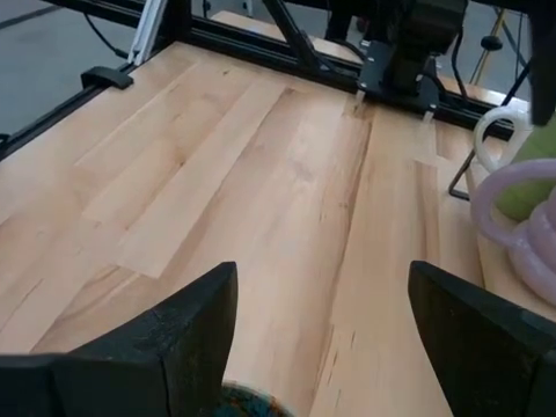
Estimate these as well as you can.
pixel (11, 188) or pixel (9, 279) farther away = pixel (11, 188)
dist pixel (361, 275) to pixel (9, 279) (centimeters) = 28.0
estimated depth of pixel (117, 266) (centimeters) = 30.4
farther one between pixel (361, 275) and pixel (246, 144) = pixel (246, 144)
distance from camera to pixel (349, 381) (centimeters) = 26.8
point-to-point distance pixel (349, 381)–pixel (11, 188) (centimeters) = 33.4
